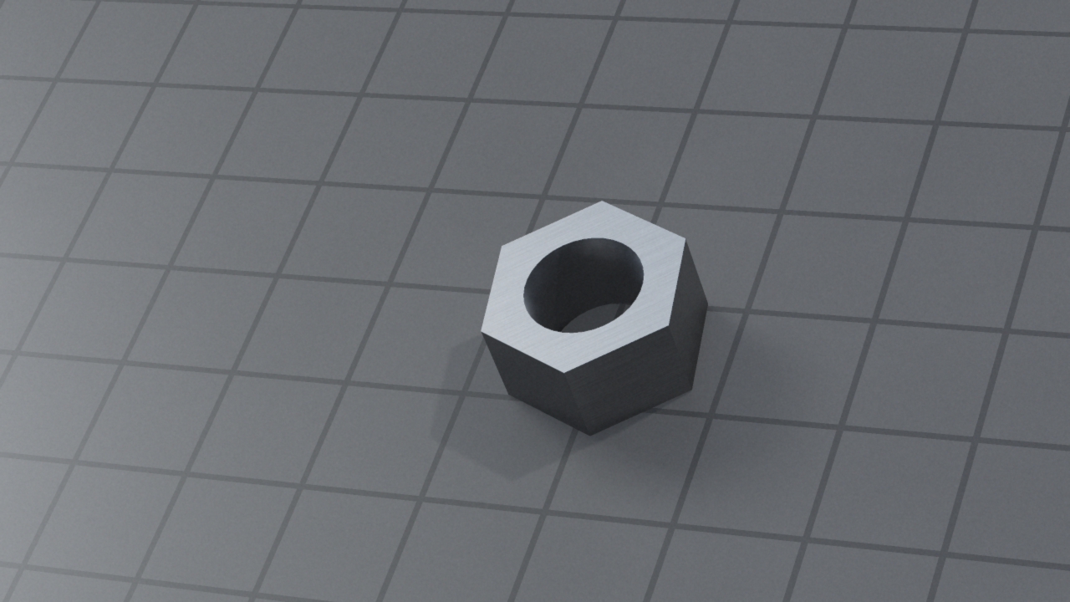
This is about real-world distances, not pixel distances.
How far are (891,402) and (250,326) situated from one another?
0.14m

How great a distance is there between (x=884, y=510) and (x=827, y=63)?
12.1 centimetres

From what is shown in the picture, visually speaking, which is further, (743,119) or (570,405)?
(743,119)

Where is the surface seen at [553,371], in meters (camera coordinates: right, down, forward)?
(0.004, 0.014, 0.600)

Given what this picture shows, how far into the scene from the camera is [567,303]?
62.9cm

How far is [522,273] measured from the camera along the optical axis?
0.62 metres

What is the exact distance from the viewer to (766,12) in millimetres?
677

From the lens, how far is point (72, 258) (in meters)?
0.69

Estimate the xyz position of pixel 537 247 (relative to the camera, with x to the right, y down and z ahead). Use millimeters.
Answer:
(0, -11, 620)

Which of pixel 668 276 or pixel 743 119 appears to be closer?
pixel 668 276

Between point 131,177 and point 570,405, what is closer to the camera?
point 570,405

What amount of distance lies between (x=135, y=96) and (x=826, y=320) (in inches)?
7.39

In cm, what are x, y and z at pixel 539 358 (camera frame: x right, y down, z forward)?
(0.1, 1.1, 60.1)

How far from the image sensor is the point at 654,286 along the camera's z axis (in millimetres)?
605

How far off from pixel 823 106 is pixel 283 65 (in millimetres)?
131

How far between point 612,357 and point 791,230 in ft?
0.19

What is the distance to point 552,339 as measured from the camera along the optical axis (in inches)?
23.74

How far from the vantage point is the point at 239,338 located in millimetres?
655

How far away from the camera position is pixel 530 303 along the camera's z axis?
617 mm

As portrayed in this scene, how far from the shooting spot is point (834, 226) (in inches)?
24.82

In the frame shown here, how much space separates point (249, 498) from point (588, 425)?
72 millimetres
